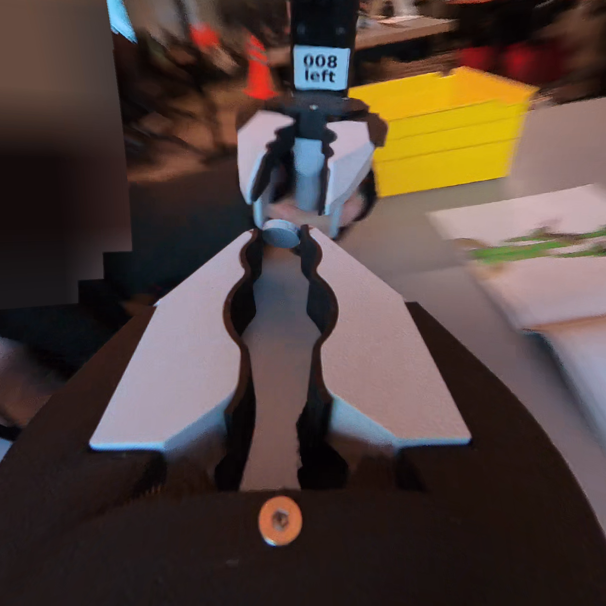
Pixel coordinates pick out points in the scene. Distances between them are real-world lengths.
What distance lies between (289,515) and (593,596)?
3.9 cm

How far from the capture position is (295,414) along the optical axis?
0.26 meters

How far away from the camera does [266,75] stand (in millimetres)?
4202

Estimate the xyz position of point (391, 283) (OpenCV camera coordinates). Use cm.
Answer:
(7.9, -2.2, 34.3)

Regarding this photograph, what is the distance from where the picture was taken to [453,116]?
15.86 inches

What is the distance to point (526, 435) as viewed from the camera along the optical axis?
70 millimetres

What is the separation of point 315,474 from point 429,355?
0.17 m

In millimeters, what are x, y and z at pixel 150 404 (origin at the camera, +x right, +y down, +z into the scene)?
(-29, 19, 71)

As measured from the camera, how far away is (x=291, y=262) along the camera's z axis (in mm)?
393

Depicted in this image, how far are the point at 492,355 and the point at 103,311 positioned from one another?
33.0cm

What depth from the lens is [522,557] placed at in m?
0.05

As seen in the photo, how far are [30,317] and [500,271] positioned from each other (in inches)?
15.37

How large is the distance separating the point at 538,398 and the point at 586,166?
37.3 cm

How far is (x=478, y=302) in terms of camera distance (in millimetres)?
310

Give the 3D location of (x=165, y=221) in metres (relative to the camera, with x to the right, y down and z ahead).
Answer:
(-0.137, -0.083, 0.350)

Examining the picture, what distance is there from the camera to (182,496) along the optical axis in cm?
5.5

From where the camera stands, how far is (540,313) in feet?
0.95
